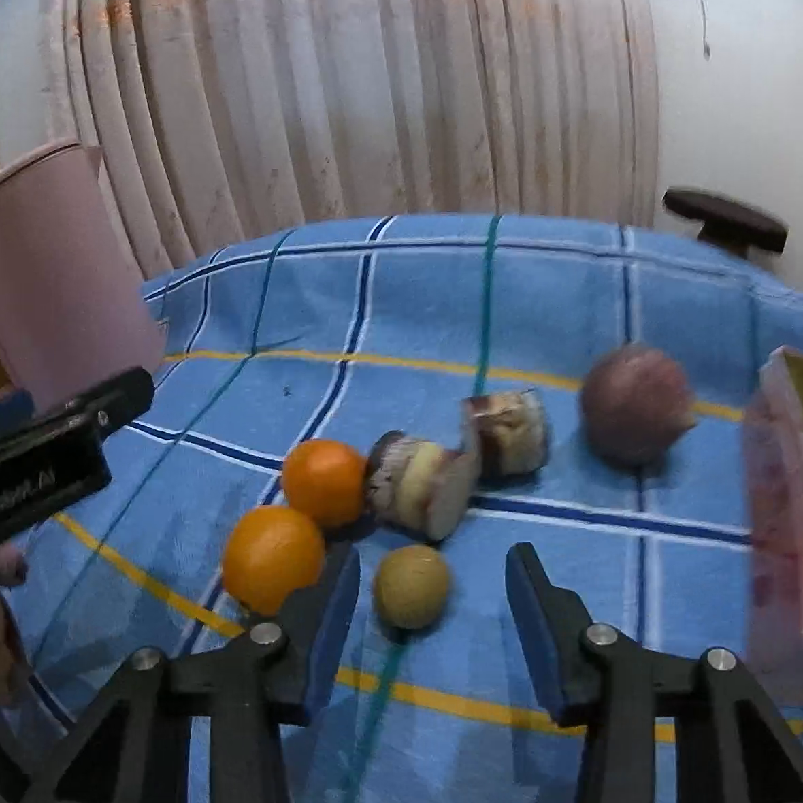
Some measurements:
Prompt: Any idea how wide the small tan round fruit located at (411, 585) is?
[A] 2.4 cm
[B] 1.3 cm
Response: [A]

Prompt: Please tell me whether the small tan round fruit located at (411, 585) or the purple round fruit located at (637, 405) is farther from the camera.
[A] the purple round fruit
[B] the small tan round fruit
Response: [A]

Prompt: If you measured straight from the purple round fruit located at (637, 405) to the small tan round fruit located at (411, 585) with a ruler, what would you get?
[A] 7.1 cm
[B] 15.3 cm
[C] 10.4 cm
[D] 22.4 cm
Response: [C]

